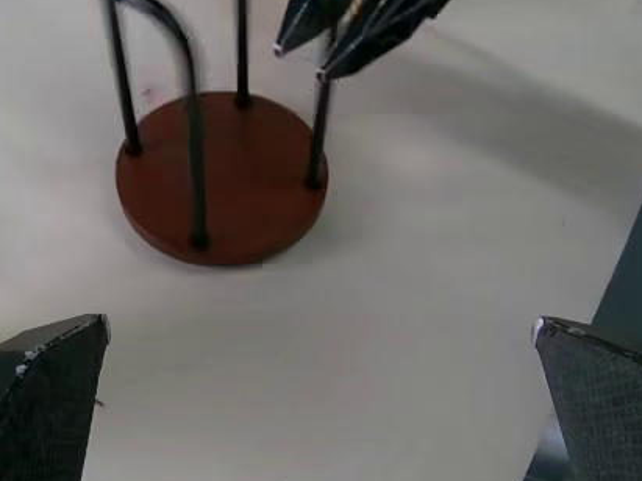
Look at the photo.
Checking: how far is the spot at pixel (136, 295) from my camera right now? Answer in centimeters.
27
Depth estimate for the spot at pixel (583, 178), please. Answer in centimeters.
36
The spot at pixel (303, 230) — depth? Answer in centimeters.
29
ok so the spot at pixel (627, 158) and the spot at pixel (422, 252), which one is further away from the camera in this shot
spot at pixel (627, 158)
